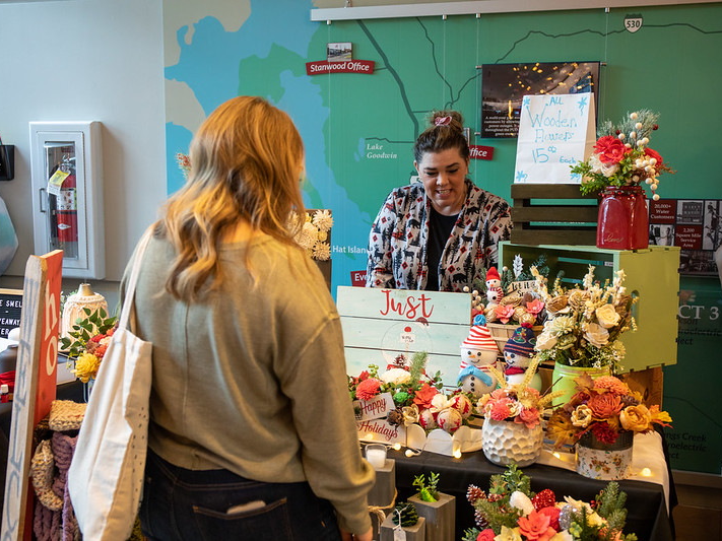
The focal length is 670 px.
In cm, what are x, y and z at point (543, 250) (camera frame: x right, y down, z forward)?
(67, -7, 246)

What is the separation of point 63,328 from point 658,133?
301 centimetres

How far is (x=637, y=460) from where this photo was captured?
1728 millimetres

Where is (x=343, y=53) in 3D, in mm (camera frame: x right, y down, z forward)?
(-101, -1264, 3911)

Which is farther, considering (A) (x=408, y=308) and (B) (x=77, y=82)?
(B) (x=77, y=82)

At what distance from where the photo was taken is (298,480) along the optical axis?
1196 mm

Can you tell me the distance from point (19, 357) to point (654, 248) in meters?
1.86

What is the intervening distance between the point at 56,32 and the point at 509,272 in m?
3.77

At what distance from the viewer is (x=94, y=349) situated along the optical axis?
194 centimetres

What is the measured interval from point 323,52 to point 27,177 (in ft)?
7.52

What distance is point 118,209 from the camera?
4.49 metres

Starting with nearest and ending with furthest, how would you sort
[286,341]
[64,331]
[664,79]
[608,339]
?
[286,341] → [608,339] → [64,331] → [664,79]

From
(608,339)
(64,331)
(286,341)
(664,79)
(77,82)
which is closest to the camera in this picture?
(286,341)

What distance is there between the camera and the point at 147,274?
1.15 m

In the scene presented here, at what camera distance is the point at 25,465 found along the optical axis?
1.81 meters

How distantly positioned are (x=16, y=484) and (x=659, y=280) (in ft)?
6.37

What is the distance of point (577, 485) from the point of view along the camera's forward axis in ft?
5.29

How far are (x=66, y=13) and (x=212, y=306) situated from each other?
13.7 ft

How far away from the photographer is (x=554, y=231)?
2.21 meters

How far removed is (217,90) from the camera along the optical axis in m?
4.18

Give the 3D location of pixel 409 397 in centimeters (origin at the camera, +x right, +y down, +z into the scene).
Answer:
(13, 35, 186)

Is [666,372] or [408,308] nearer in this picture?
[408,308]

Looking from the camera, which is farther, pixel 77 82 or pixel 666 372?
pixel 77 82
